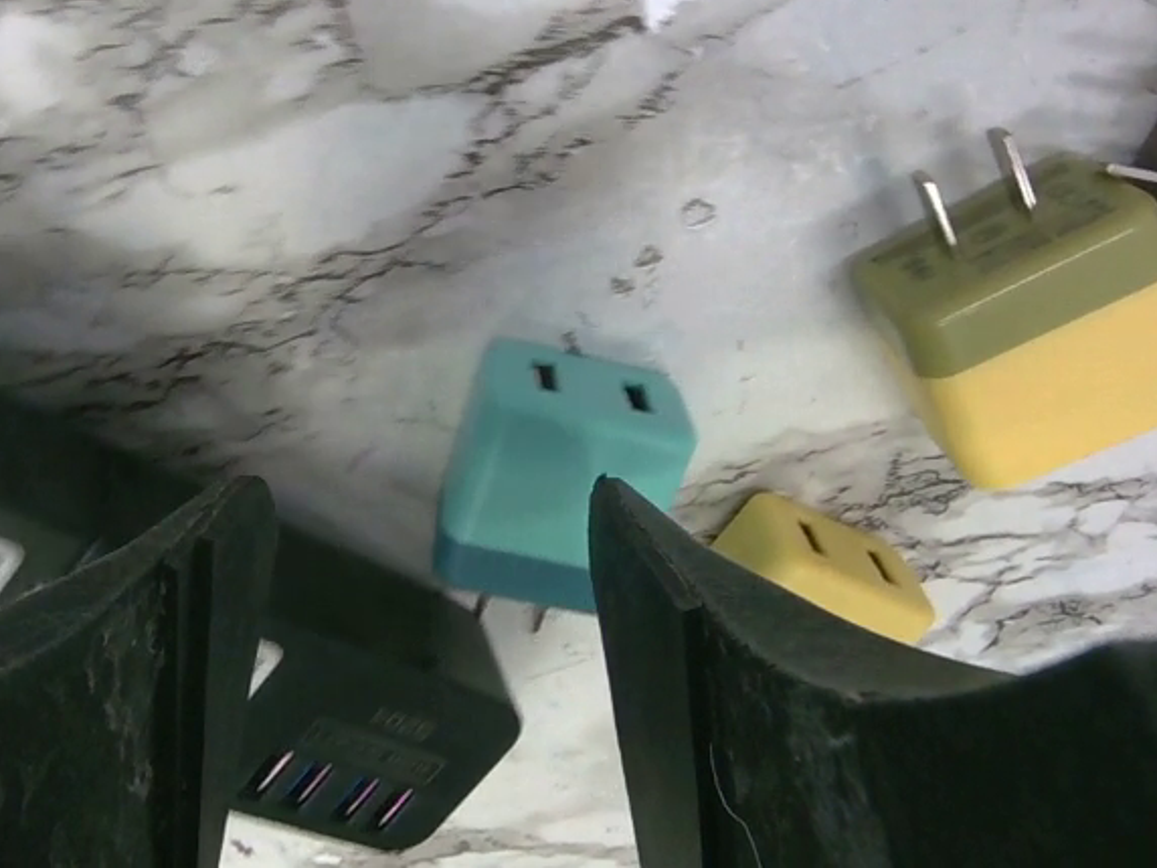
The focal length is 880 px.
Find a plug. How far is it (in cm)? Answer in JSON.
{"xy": [1022, 296], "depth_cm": 13.9}
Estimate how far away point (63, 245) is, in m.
0.17
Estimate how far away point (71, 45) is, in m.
0.15
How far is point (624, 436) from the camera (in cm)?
15.5
